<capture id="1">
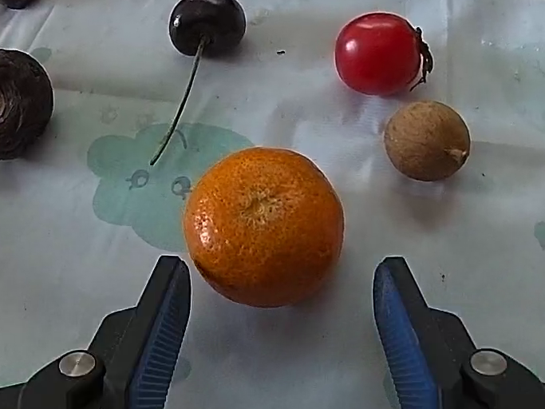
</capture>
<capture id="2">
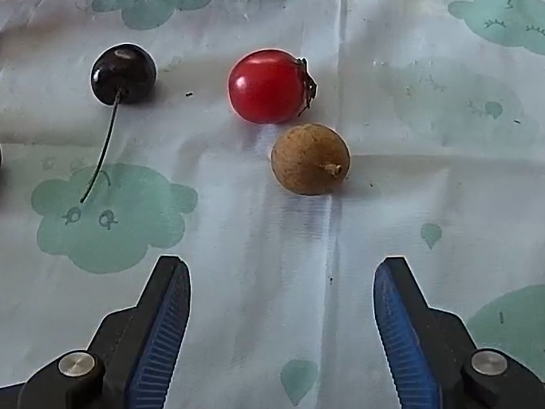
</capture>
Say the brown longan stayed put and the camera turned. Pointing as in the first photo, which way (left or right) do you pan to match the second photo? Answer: Right
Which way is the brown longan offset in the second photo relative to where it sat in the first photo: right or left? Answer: Left
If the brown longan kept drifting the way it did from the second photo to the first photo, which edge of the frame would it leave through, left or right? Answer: Right
